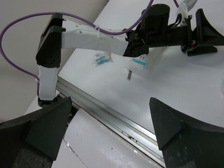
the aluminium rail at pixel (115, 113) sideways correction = right by 7 mm
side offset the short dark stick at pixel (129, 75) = right by 60 mm
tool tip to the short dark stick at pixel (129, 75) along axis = 297 mm
